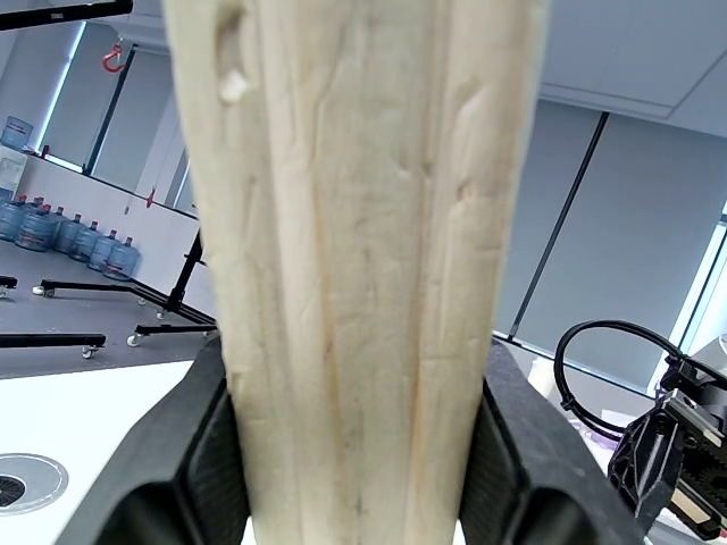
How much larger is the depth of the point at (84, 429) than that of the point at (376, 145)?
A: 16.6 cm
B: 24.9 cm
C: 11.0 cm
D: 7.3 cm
B
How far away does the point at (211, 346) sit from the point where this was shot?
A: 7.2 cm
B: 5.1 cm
A
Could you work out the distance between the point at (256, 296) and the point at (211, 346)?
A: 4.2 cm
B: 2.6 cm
B
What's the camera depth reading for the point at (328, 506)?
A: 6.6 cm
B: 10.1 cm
A
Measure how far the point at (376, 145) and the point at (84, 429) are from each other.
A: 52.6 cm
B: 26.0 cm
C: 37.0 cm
C
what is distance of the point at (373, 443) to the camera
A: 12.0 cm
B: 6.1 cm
B
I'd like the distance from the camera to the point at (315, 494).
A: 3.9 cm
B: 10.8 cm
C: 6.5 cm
C
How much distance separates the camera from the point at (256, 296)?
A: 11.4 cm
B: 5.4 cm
B
